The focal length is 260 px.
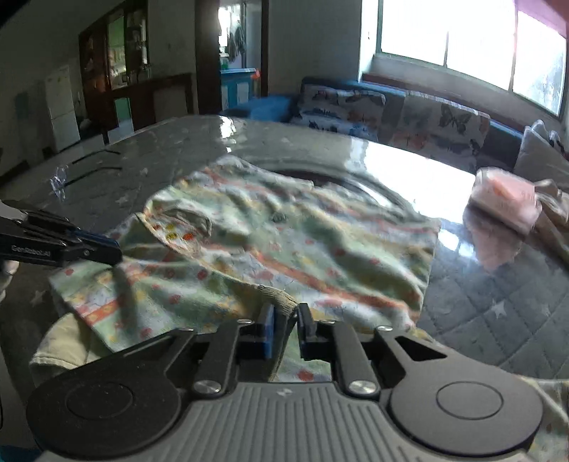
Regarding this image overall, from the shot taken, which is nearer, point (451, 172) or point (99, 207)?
point (99, 207)

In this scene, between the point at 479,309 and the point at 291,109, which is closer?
the point at 479,309

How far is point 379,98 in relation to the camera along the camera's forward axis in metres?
1.495

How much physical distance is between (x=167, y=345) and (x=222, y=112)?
163.6 cm

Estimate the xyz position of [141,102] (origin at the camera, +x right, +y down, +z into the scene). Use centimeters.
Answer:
(-175.9, -175.2, 249.9)

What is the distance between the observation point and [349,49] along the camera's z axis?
1.529m

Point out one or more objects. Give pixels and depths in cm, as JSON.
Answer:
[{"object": "shirt", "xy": [302, 242], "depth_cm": 26.5}]

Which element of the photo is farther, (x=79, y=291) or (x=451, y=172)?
(x=451, y=172)

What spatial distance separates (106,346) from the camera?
0.143 metres

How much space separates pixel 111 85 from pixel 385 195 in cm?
512.1

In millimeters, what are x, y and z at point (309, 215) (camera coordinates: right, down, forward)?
(27, -35, 295)

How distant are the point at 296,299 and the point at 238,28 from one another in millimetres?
4506

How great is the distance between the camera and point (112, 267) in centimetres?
20.2

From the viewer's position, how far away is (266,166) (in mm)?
410

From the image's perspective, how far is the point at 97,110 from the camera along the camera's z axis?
3188 mm

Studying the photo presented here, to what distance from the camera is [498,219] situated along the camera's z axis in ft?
1.034

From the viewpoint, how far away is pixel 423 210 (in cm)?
32.4
